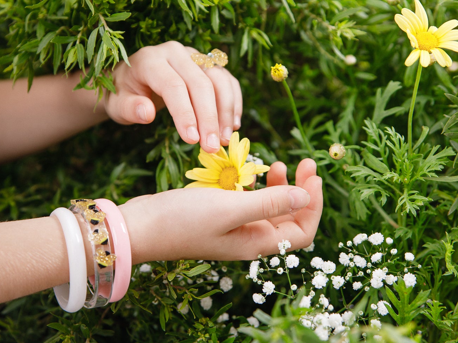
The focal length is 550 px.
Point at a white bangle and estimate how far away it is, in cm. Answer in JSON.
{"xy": [75, 263], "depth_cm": 33.0}
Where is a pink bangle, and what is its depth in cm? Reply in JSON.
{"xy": [118, 248], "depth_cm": 33.5}
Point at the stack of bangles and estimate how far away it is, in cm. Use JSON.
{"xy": [102, 251], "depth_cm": 33.5}
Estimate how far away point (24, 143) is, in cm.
49.9
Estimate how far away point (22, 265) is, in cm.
32.5
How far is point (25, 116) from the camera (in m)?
0.49
